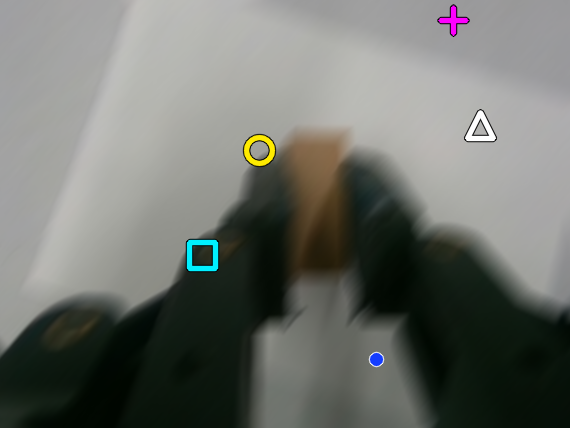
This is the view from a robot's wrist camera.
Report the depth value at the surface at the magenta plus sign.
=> 4.7 inches.
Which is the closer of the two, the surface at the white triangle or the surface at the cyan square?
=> The surface at the cyan square.
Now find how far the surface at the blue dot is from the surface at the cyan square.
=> 2.6 inches.
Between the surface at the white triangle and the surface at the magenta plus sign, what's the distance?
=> 1.4 inches.
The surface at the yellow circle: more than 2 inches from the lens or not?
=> Yes.
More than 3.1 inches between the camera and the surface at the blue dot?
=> Yes.
